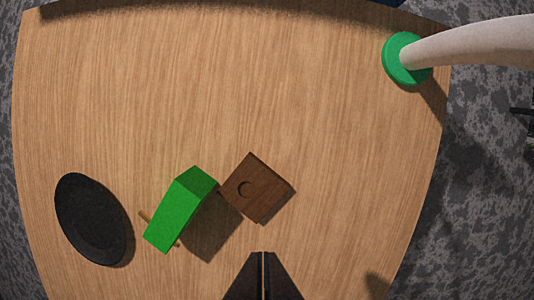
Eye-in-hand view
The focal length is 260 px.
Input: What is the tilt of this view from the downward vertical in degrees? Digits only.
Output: 12
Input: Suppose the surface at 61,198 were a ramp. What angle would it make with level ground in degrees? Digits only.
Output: 25
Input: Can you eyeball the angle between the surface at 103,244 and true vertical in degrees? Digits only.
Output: 90
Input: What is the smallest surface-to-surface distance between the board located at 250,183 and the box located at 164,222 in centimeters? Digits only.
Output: 0.8
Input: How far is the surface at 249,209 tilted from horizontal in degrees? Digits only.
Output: 0
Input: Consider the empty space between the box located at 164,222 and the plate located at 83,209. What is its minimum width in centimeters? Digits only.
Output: 9.2
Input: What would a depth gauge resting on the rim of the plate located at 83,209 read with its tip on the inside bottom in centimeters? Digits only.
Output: 1.6
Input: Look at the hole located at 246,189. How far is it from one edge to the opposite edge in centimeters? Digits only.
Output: 3.0
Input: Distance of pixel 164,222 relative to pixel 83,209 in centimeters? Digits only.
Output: 28.9
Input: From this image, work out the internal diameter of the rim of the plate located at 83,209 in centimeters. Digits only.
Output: 22.5
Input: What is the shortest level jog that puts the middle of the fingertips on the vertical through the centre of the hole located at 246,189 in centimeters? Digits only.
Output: 6.9
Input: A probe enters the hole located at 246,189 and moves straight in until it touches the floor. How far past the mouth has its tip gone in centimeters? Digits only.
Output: 0.7
